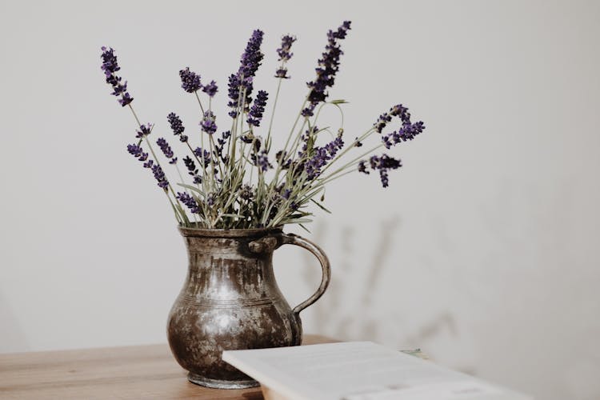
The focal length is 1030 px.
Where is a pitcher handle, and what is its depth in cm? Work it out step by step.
Position in the image: (323, 267)
Edge pixels: (303, 238), (316, 300)
Span in pixels = √((316 - 303)² + (300 - 238)²) = 63 px
True span ≈ 5.5 cm
Depth = focal length × true span / span in pixels = 1030 × 5.5 / 63 = 89.9 cm
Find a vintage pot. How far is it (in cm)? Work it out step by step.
Position in the image: (233, 302)
Edge pixels: (193, 381), (271, 230)
Span in pixels = √((271 - 193)² + (381 - 230)²) = 170 px
True span ≈ 14.0 cm
Depth = focal length × true span / span in pixels = 1030 × 14.0 / 170 = 84.8 cm
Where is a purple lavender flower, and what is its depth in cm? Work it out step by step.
Position in the image: (326, 68)
Edge pixels: (308, 116), (344, 21)
Span in pixels = √((344 - 308)² + (116 - 21)²) = 102 px
True span ≈ 8.1 cm
Depth = focal length × true span / span in pixels = 1030 × 8.1 / 102 = 81.8 cm
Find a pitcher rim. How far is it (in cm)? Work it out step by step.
Position in the image: (226, 232)
Edge pixels: (179, 232), (282, 231)
Span in pixels = √((282 - 179)² + (232 - 231)²) = 103 px
True span ≈ 8.4 cm
Depth = focal length × true span / span in pixels = 1030 × 8.4 / 103 = 84.0 cm
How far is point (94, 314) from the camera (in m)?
1.164
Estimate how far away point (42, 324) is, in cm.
114.5
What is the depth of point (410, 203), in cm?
133.3
